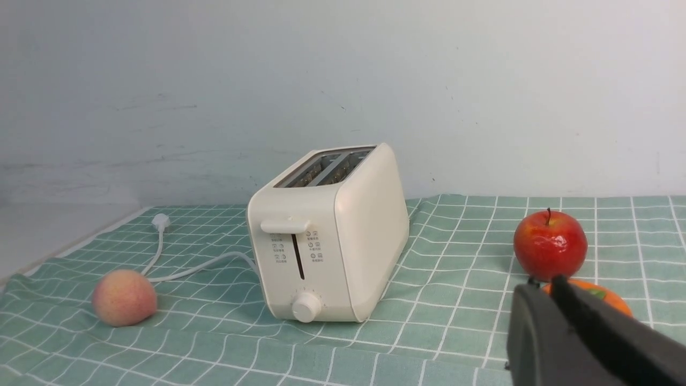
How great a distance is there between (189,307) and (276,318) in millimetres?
156

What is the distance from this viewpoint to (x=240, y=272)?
2.494 ft

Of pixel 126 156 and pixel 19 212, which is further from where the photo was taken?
pixel 19 212

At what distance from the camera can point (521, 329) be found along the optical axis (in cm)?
9.5

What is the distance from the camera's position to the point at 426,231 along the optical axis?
0.759 meters

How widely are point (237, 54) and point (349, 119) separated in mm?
246

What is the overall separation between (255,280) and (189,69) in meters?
0.488

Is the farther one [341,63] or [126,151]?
[126,151]

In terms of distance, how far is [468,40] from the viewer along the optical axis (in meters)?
0.735

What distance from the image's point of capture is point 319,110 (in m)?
0.893

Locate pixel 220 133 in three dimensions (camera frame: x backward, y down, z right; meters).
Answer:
(-1.017, -0.143, -0.278)

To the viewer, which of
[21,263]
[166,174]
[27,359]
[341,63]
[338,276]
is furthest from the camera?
[166,174]

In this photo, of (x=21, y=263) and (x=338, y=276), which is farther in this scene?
(x=21, y=263)

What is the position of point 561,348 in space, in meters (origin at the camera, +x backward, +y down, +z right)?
(-0.086, 0.026, 0.036)

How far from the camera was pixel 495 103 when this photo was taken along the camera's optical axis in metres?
0.762

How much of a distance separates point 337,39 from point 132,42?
0.465 metres

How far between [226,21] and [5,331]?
612mm

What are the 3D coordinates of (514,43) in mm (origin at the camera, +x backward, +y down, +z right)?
(-712, -231, 235)

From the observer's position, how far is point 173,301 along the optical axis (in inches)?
28.19

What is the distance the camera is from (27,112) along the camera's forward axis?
4.109 ft

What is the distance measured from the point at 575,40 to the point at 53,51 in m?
1.083

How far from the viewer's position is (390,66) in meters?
0.801

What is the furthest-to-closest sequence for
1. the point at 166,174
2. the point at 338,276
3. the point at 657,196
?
the point at 166,174 > the point at 657,196 > the point at 338,276
